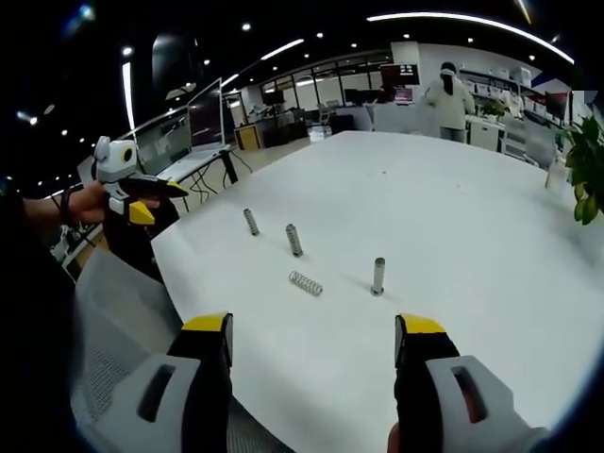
Operator: Give an estimate of the distance between the spot at (272, 171) and the spot at (193, 212). Answer in centimeters. Answer in JSON.
Robot: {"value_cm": 32.0}
Operator: Pick the nearer of the spot at (260, 315) and the spot at (232, 277). Answer in JSON.
Robot: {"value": "spot at (260, 315)"}
Operator: Need depth of the spot at (312, 125) from the camera. Answer in centimeters. Answer in JSON.
Robot: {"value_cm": 507.3}
Operator: how far past the spot at (193, 212) is the spot at (272, 171), depth-wise
Answer in centimeters. Answer in JSON.
Robot: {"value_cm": 14.0}
Operator: Is it more than 600 cm from the camera to the spot at (245, 156)? Answer in JSON.
Robot: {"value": false}
Operator: Depth of the spot at (326, 134) from the viewer (centimeters)? Answer in JSON.
Robot: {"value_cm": 479.7}
Operator: What is the distance between the spot at (232, 277) and the spot at (245, 156), measured point to point (centimeters)? Answer in JSON.
Robot: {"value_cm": 492.4}
